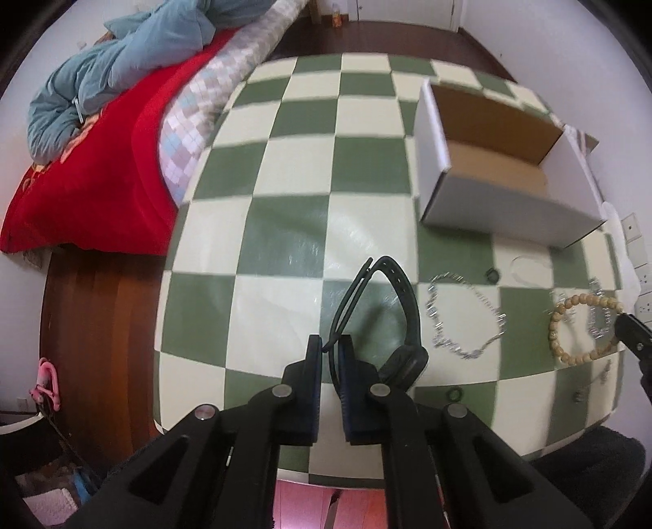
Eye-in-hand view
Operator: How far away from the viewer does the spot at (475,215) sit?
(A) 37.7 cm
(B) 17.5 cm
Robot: B
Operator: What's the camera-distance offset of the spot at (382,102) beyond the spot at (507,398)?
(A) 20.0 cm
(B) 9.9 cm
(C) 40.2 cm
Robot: B
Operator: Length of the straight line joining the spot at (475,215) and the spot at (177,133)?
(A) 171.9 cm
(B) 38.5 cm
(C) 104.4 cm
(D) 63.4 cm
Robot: B
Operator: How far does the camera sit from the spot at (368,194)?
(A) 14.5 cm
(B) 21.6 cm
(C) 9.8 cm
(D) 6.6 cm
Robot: B
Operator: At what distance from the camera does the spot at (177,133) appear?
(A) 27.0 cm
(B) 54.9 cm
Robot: A
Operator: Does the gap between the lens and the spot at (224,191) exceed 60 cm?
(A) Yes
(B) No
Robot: B
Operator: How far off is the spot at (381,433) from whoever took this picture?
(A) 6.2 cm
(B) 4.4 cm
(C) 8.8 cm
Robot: A
